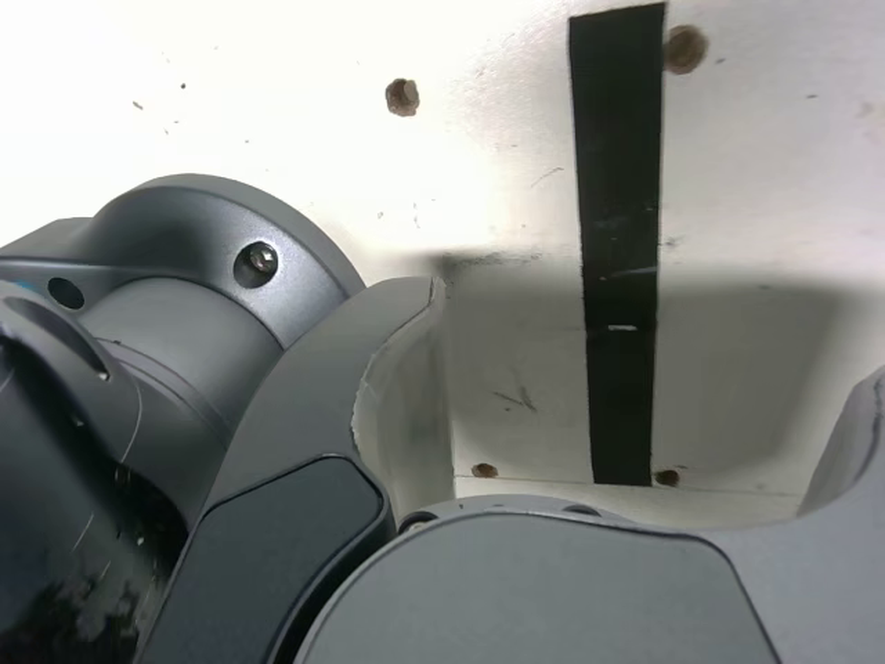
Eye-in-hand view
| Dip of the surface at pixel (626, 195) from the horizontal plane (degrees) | 0 degrees |
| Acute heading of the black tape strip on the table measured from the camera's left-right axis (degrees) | 79 degrees |
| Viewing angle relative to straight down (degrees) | 38 degrees |
